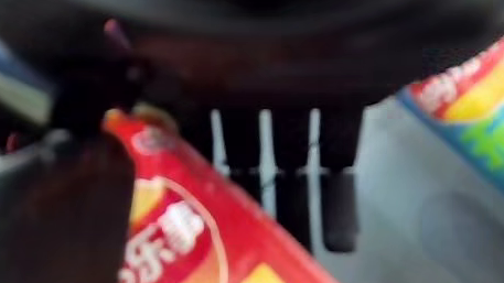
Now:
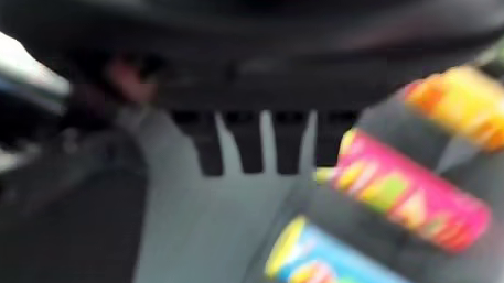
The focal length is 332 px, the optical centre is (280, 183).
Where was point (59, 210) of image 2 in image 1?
on the gripper
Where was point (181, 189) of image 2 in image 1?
hidden
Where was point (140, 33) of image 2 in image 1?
on the gripper
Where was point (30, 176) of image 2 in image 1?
on the gripper
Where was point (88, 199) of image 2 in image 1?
on the gripper
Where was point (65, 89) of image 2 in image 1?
moved
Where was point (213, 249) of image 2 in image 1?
hidden
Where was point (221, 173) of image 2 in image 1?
moved
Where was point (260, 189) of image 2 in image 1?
hidden
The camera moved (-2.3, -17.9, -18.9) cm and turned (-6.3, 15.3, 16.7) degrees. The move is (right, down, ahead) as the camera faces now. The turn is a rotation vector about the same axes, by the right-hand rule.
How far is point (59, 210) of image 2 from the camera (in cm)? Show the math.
Same point in image 1: it moves with the camera, so can't triangulate
Depth by eye ≈ 6.0 cm
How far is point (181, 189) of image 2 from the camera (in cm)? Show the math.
Same point in image 1: hidden, so can't triangulate
Depth by eye ≈ 48.1 cm
